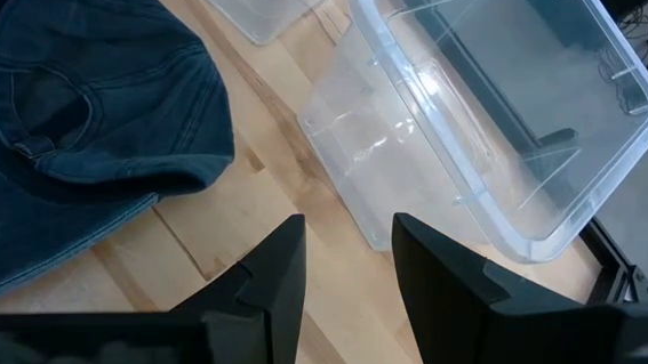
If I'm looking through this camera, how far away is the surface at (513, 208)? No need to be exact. Approx. 0.41 m.
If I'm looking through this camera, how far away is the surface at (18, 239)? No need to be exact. Approx. 0.20 m.
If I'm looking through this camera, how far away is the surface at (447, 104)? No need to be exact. Approx. 0.42 m.
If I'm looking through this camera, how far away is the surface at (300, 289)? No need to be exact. Approx. 0.09 m.
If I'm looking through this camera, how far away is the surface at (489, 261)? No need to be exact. Approx. 0.07 m.
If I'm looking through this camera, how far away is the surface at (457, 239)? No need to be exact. Approx. 0.22 m.
